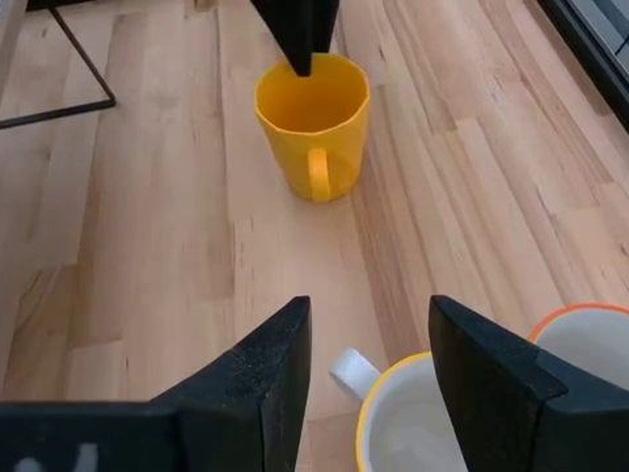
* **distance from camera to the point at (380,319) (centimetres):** 33
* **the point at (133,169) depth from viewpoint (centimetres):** 44
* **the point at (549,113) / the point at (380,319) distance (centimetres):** 28
